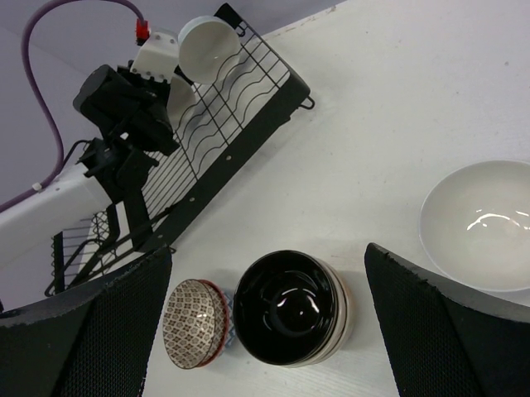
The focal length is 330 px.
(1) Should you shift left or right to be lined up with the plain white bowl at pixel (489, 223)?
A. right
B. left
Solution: A
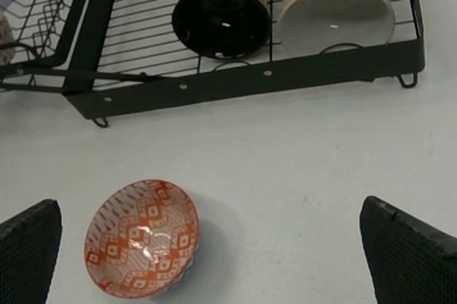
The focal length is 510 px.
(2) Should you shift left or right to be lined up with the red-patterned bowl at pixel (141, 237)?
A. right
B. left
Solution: B
